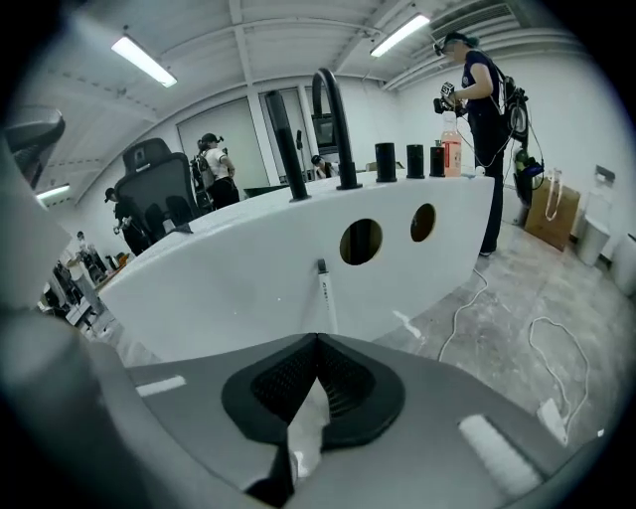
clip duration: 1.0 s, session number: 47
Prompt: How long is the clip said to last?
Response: The clip lasts 1.0 s.

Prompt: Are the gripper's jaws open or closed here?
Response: They look mostly closed

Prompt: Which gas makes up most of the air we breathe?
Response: Nitrogen

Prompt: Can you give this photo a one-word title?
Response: Workshop

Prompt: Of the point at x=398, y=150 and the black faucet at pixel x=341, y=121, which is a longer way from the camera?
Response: The point at x=398, y=150

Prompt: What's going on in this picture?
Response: A gripper camera looks out at a white tub-like fixture with black fittings, while several people work around a bright room.

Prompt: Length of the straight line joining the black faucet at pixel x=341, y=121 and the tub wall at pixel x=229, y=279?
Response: Around 35.7 centimeters

